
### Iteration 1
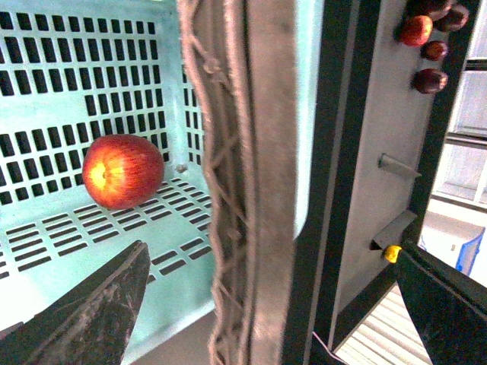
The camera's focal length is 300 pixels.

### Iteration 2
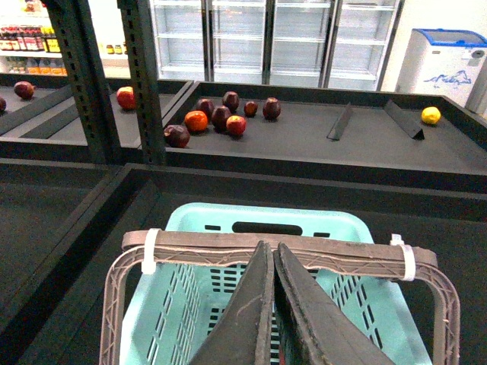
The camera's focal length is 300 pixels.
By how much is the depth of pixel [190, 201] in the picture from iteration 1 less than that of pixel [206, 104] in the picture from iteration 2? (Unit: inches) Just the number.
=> 35.1
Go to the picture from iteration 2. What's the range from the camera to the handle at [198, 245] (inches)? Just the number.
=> 9.7
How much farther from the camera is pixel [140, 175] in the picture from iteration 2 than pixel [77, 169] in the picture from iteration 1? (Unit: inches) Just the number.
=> 18.3
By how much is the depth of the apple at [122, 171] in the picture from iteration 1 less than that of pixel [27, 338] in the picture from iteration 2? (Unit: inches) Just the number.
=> 6.4
